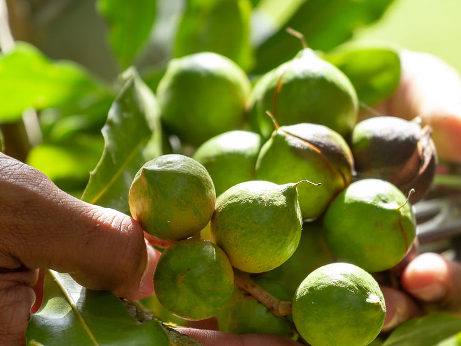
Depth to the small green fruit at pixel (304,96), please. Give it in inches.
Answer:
11.2
